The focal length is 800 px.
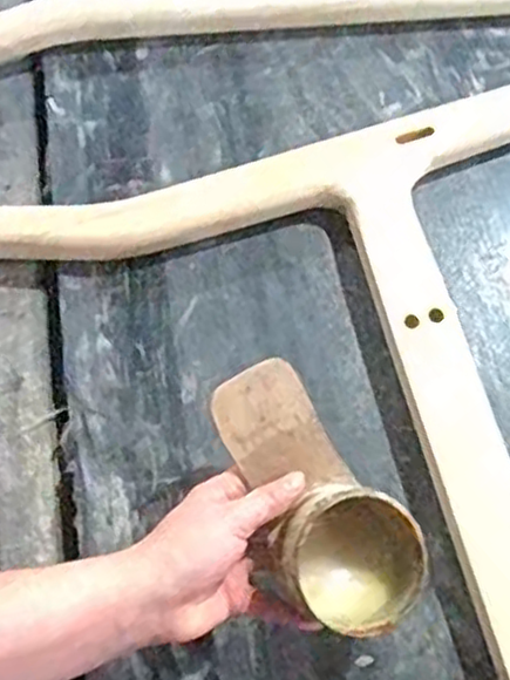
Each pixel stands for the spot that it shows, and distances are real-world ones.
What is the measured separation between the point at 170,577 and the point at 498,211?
1.308 feet

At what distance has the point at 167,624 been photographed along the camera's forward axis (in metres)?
0.45

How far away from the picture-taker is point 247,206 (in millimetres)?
641

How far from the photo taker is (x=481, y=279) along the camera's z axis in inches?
24.71

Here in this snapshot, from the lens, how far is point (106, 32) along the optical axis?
0.73 meters

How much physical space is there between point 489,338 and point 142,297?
10.73 inches

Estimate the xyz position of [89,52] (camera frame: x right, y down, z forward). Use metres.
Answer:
(-0.151, -0.264, 0.727)

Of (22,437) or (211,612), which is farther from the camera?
(22,437)

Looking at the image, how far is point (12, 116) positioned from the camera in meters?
0.71

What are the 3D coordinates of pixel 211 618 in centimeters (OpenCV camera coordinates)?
(-2.4, 15.8, 47.4)

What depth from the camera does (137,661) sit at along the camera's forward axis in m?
0.54

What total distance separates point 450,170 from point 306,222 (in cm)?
13.1

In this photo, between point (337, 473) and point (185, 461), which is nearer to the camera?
point (337, 473)

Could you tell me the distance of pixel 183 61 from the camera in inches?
28.38

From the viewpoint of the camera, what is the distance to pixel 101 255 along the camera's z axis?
0.65 metres

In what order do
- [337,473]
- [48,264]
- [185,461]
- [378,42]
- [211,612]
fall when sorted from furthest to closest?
[378,42]
[48,264]
[185,461]
[337,473]
[211,612]

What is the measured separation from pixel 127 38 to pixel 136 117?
0.09m

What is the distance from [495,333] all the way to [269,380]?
204 millimetres

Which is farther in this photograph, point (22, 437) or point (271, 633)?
point (22, 437)

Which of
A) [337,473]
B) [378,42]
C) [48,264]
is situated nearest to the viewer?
[337,473]

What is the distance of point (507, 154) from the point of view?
0.67 metres

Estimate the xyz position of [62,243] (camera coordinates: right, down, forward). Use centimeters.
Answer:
(-15.0, -7.7, 63.4)

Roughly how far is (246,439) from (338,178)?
242 millimetres
